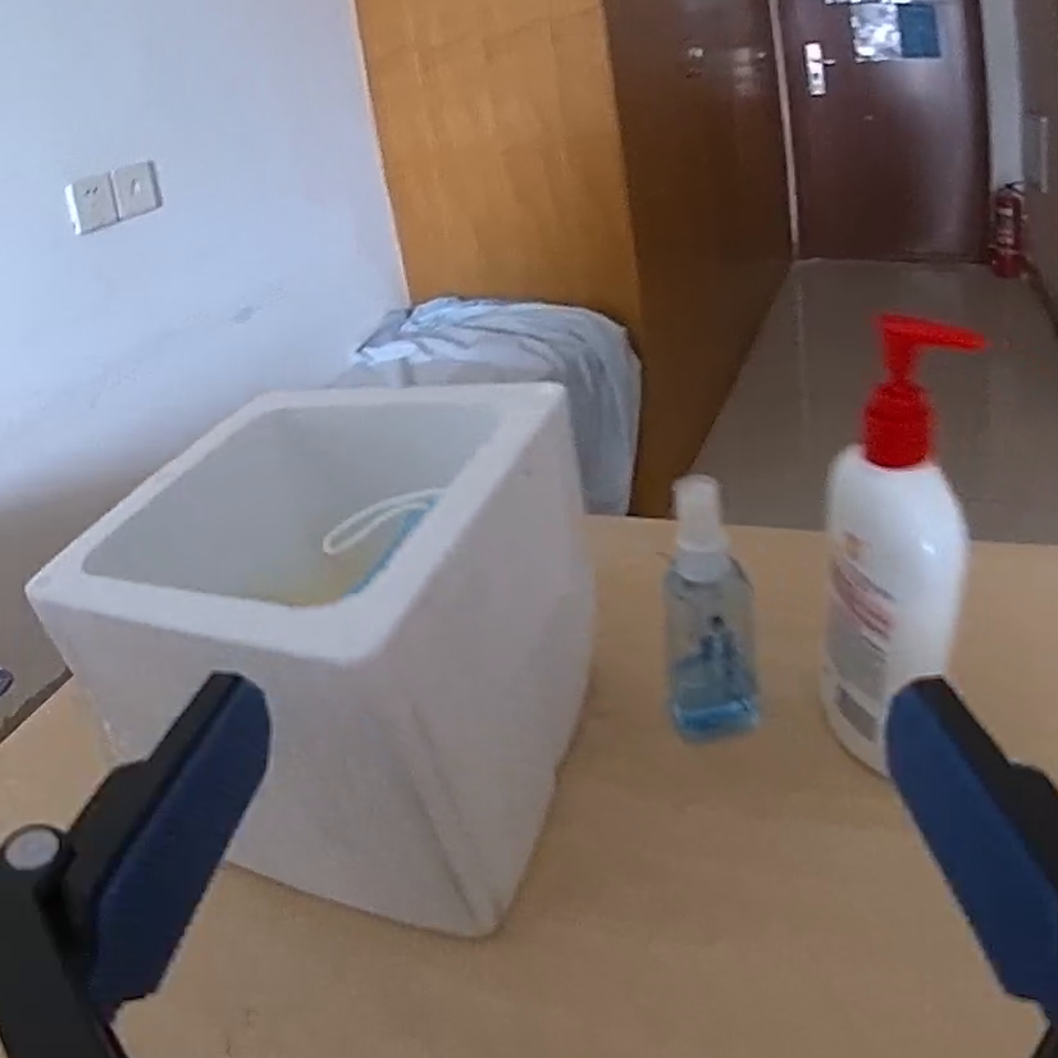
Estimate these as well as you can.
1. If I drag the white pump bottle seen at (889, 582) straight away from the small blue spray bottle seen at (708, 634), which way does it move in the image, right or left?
right
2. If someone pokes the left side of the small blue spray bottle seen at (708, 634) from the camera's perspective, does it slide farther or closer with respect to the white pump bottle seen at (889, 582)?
closer
